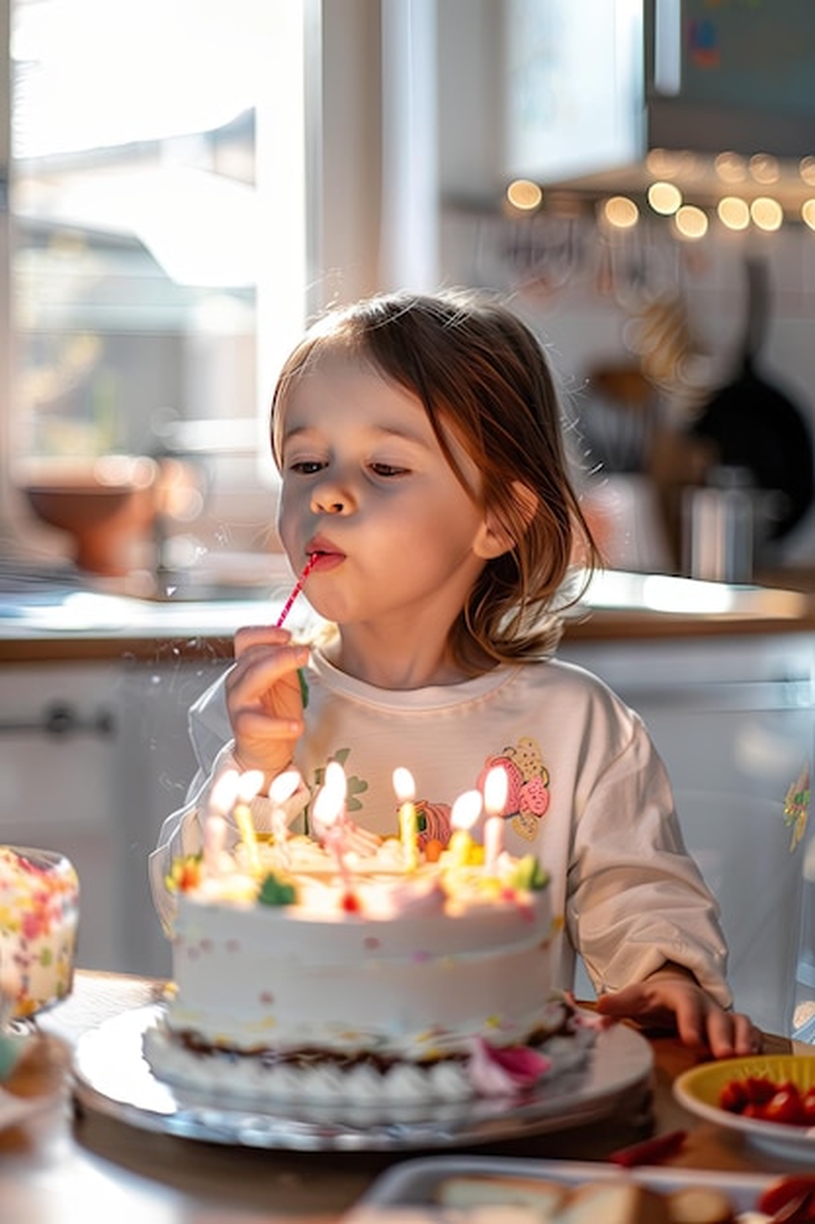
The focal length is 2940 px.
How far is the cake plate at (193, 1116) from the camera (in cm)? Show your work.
Opposite edges: (75, 1073), (648, 1094)
Actual span: about 30.1 cm
Span in the image = sqrt((648 - 75)^2 + (1094 - 1073)^2) = 573 px
Distance from the camera = focal length * actual span / span in the image = 2940 * 30.1 / 573 = 154.4 cm
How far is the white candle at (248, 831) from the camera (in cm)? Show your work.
Opposite edges: (254, 771), (253, 876)
Actual span: about 6.1 cm
Span in the image = sqrt((254 - 253)^2 + (876 - 771)^2) = 105 px
Distance from the camera = focal length * actual span / span in the image = 2940 * 6.1 / 105 = 170.8 cm
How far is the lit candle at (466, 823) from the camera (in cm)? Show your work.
Opposite edges: (472, 790), (453, 865)
Actual span: about 4.5 cm
Span in the image = sqrt((472 - 453)^2 + (865 - 790)^2) = 77 px
Distance from the camera = focal length * actual span / span in the image = 2940 * 4.5 / 77 = 171.8 cm
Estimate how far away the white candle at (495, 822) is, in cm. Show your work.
Opposite edges: (498, 765), (488, 870)
Actual span: about 6.0 cm
Span in the image = sqrt((498 - 488)^2 + (870 - 765)^2) = 105 px
Distance from the camera = focal length * actual span / span in the image = 2940 * 6.0 / 105 = 168.0 cm
